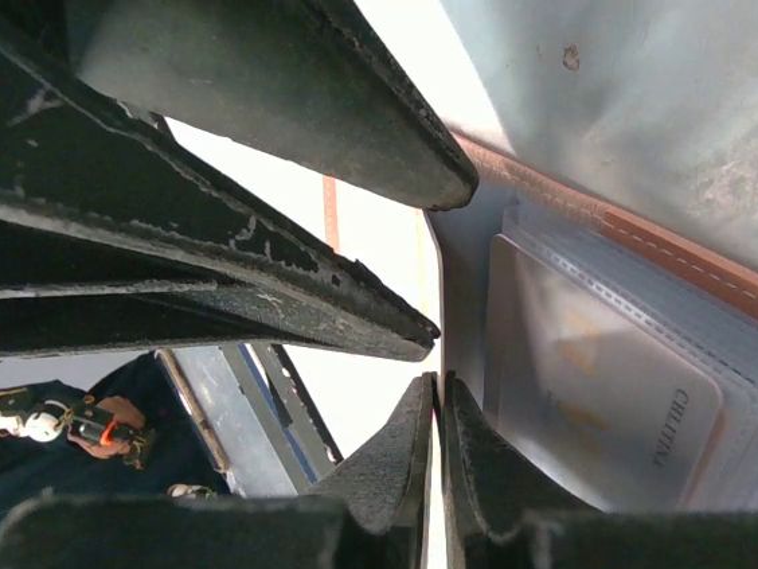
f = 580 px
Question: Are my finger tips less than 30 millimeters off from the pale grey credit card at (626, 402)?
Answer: No

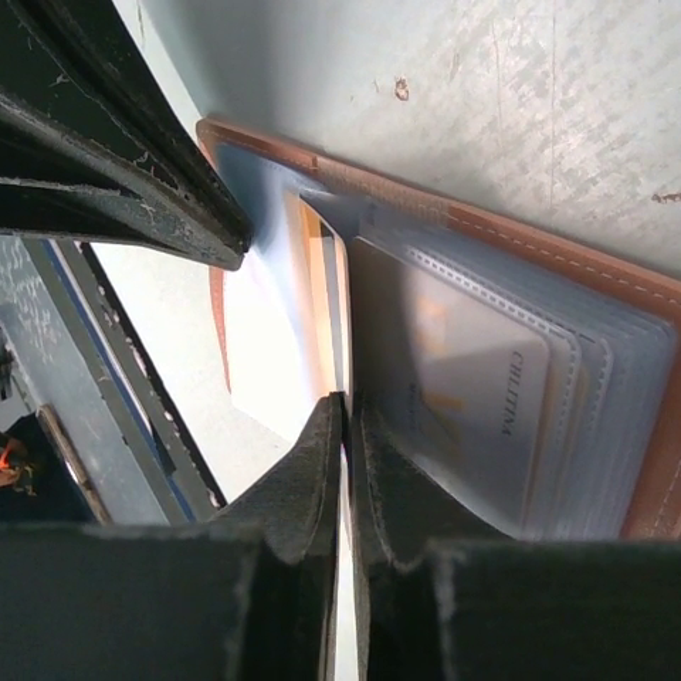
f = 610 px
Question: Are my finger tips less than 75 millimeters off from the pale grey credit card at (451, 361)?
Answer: Yes

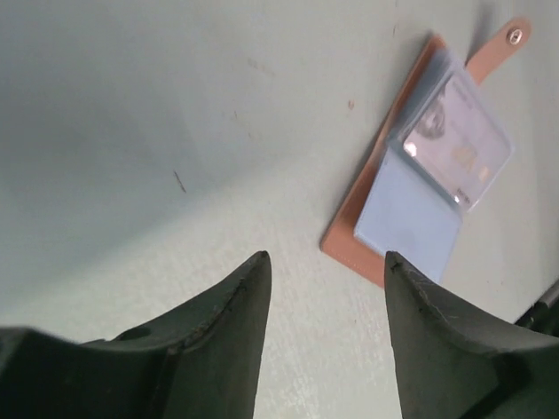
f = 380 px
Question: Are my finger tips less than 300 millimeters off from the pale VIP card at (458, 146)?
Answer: Yes

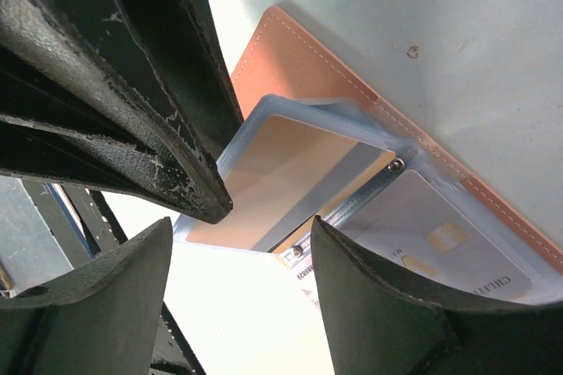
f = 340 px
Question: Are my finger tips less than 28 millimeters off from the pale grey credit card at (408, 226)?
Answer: No

